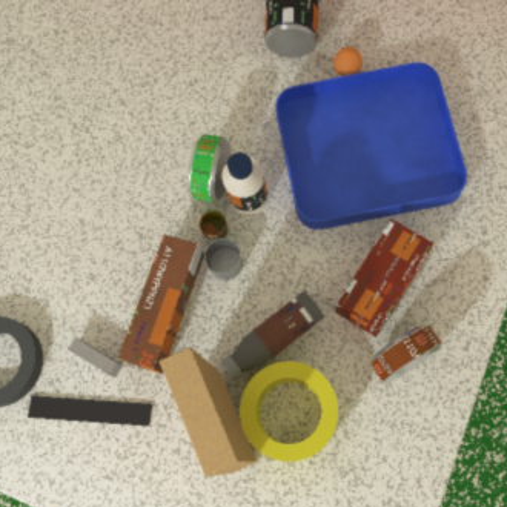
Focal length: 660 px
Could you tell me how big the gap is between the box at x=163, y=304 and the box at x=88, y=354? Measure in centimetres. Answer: 0.6 centimeters
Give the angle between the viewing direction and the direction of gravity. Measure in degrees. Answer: 19 degrees
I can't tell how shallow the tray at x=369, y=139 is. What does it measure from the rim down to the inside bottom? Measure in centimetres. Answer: 2.8 centimeters
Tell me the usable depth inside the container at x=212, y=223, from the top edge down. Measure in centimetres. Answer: 2.6 centimeters
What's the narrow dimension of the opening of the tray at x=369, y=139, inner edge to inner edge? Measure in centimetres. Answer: 19.5 centimeters
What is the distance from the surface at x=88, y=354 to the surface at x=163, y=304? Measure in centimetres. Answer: 11.3 centimeters
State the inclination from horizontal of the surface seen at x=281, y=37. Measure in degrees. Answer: 89 degrees
